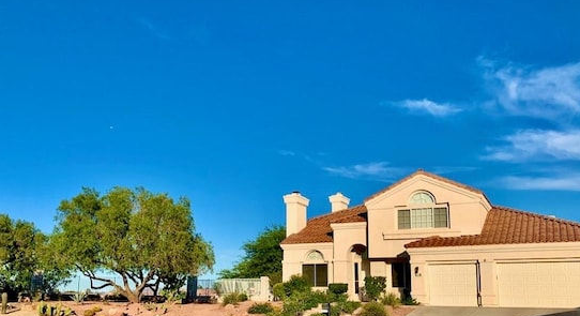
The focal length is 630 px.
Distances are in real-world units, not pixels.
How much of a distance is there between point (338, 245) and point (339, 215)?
523 centimetres

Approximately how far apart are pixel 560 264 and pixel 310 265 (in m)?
15.3

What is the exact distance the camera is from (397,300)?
31.2 metres

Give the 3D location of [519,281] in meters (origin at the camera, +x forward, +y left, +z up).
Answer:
(31.12, -11.26, -6.04)

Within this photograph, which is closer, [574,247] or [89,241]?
[574,247]

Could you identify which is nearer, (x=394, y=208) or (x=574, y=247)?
(x=574, y=247)

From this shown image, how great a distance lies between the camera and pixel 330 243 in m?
39.5

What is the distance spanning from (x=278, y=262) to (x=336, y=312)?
31488 millimetres

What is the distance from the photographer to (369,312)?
28.0 m

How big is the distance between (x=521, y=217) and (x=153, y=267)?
21767mm

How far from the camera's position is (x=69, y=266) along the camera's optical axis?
3807cm

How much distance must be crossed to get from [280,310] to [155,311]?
710 cm

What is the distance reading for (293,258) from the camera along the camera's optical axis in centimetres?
4076

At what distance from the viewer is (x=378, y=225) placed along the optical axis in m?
36.4

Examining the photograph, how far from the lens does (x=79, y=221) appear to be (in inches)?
1545

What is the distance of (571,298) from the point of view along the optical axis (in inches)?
1181

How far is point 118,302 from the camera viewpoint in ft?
128

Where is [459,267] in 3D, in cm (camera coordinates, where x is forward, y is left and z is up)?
(3227, -865, -557)

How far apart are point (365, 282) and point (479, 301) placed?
619 centimetres

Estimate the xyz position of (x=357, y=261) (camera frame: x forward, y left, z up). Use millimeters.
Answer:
(38587, -4161, -6365)
